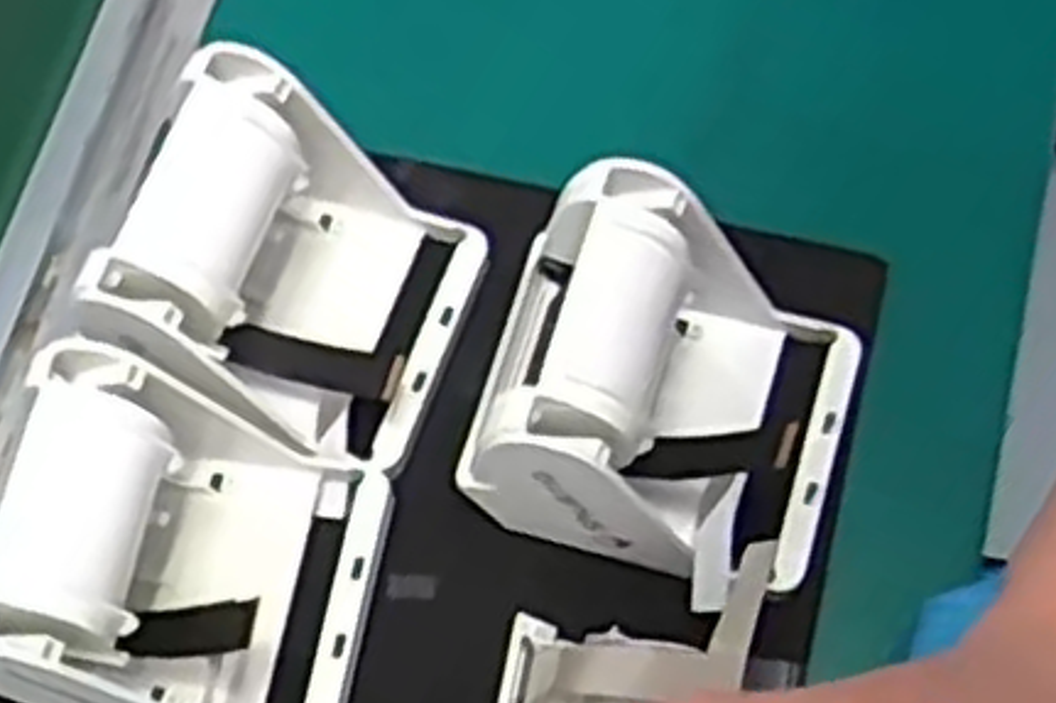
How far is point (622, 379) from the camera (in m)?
0.39
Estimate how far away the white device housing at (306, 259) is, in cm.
44.3
